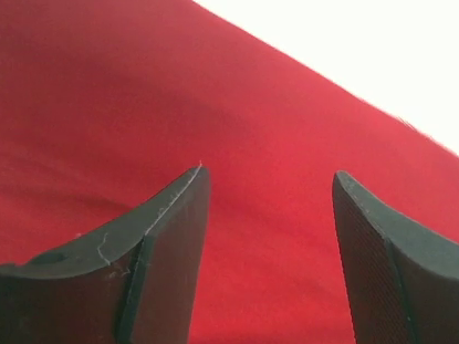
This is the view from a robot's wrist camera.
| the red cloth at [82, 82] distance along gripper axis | 58mm |
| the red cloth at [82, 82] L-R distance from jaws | Left 84mm |
